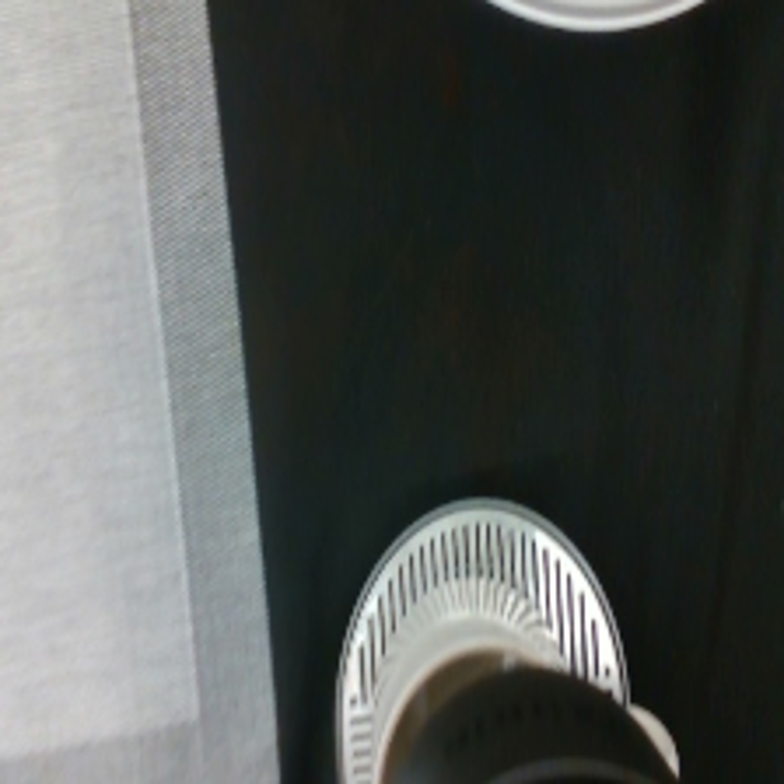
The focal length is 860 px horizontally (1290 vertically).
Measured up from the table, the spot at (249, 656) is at 0 millimetres.
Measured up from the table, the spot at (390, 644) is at 28 millimetres.
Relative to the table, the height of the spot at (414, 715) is 120 millimetres.
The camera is 463 millimetres above the table.
